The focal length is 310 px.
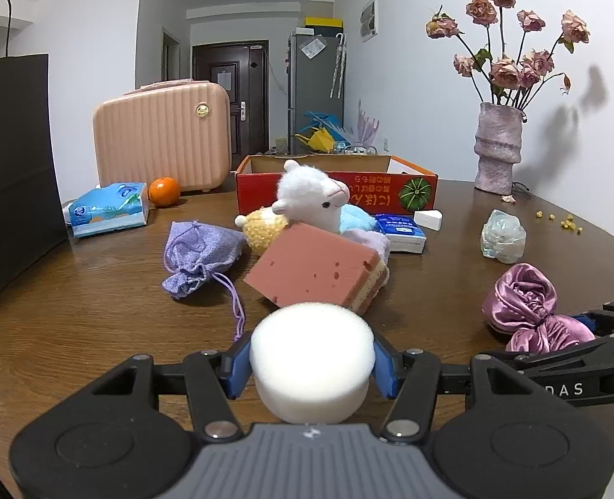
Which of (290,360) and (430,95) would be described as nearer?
(290,360)

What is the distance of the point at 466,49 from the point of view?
980 mm

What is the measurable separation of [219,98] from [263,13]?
454.1cm

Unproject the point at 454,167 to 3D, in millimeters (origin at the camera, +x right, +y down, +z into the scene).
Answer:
(648, -368, 1238)

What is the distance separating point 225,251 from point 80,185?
3052 millimetres

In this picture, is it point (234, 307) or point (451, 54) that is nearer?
point (234, 307)

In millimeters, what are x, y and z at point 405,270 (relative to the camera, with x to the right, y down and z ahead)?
(106, 22, 326)

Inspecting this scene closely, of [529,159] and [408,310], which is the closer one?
[408,310]

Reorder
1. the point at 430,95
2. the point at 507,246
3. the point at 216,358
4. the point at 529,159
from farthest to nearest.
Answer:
the point at 430,95 > the point at 529,159 > the point at 507,246 > the point at 216,358

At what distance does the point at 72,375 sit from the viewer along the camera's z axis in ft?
0.56

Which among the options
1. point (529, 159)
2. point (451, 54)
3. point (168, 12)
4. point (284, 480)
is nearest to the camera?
point (284, 480)

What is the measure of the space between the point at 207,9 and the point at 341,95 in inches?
105.95

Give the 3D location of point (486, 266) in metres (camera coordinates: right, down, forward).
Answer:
(0.218, 0.019, 0.335)

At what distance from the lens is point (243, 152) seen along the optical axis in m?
4.68

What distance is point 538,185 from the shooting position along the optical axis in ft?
2.45

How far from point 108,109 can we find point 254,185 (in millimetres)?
392

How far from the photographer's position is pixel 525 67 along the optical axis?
49.8 cm

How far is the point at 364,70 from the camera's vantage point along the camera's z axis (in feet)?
7.38

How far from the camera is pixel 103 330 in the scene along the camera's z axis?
0.739 feet

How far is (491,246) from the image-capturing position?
34.1cm

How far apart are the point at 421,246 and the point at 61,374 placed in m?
0.39

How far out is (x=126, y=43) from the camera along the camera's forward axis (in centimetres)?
195.8

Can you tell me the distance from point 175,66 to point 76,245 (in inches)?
159.18
